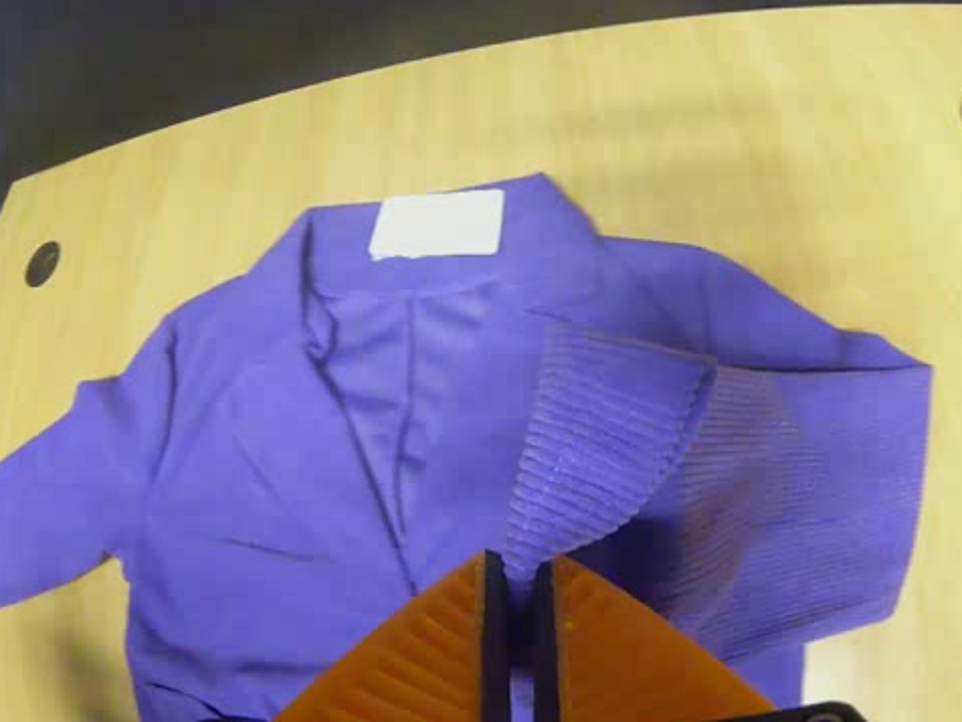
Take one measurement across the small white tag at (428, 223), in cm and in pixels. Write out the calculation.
Physical size ≈ 8.7 cm
Edges: (375, 226), (502, 220)
Size in the image = √((502 - 375)² + (226 - 220)²) = 127 px
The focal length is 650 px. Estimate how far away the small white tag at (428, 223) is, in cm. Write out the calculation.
Distance = focal length × physical size / size in the image = 650 × 8.7 / 127 = 44.5 cm
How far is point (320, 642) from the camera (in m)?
0.310
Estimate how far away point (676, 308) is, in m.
0.360
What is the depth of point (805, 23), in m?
0.444
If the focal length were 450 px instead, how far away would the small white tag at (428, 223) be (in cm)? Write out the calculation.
Distance = focal length × physical size / size in the image = 450 × 8.7 / 127 = 30.8 cm
